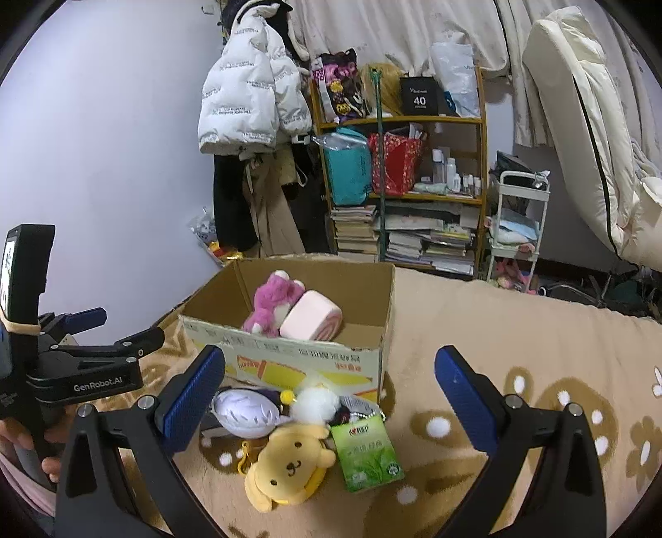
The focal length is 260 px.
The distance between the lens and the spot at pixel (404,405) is 26.4 cm.
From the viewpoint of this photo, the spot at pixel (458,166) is 100.5 cm away.
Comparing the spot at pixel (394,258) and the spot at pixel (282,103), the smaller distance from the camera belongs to the spot at pixel (282,103).
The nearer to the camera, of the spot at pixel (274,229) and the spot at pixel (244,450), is the spot at pixel (244,450).
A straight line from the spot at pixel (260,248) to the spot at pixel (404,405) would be 108.6 cm long.
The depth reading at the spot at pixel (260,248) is 122.0 cm.
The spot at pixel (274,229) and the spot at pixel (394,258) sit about 58.3 cm from each other.
